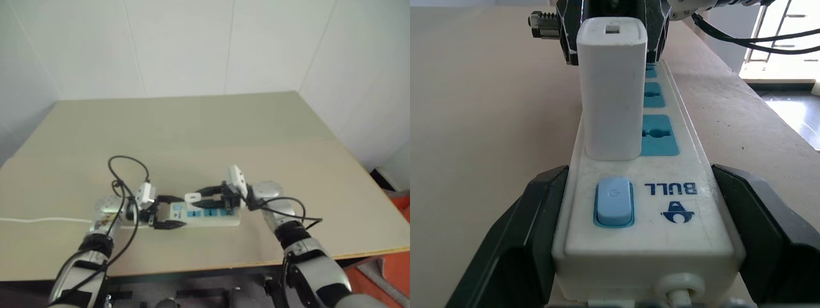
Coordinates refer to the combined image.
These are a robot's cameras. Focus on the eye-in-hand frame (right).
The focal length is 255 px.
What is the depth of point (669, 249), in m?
0.072
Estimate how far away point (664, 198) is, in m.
0.086
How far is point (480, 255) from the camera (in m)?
0.060
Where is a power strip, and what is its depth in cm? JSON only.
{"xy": [666, 193], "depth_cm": 8.8}
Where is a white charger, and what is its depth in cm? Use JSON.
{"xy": [611, 90], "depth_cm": 8.4}
